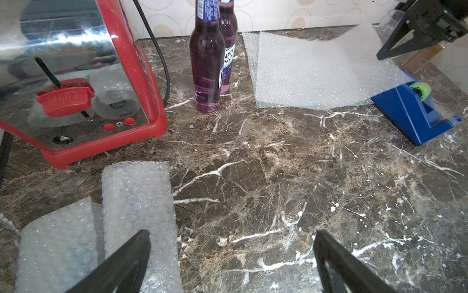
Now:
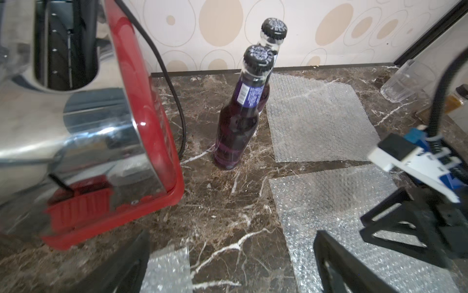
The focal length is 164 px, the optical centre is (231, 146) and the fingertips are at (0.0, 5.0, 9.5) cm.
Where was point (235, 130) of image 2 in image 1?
[205, 55]
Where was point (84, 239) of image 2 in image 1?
[78, 159]
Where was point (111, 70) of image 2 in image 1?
out of view
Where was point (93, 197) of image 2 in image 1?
[76, 92]
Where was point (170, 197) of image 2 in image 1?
[153, 128]
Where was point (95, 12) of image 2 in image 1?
out of view
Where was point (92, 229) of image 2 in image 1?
[85, 150]
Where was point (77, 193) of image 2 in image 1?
[61, 87]
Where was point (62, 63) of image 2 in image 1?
out of view
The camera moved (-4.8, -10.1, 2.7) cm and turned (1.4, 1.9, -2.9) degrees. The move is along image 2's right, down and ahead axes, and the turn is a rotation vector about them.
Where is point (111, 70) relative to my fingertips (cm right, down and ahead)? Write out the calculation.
In image 1: out of view, so can't triangulate
Depth ≈ 13.3 cm
Right of the camera ≈ -9.8 cm
Down from the camera ≈ -5.8 cm
Offset = (right, down, depth) − fingertips = (-9.8, -5.8, 13.3) − (0.0, 5.0, 9.5) = (-9.8, -10.8, 3.8) cm
Between the fingers? no
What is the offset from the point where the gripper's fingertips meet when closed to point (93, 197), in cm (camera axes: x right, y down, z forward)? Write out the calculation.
In image 1: (76, 92)
Lens distortion: small
With the camera's turn undone = (76, 92) rotated by (-1.4, -1.9, 2.9) degrees = (70, 87)
Shift in y = 87 − 197 = -110 px
Pixels from centre = 87 − 146 = -59 px
Depth = (focal length × move down − pixels from centre × move ahead) ÷ shift = (164 × (-10.1) − (-59) × 2.7) ÷ (-110) = (-1656.4 − (-159.3)) ÷ (-110) = -1497.1 ÷ (-110) = 13.6 cm
Right of the camera ≈ -11.5 cm
Down from the camera ≈ 4.0 cm
Offset = (right, down, depth) − fingertips = (-11.5, 4.0, 13.6) − (0.0, 5.0, 9.5) = (-11.5, -1.0, 4.1) cm
Between the fingers? no
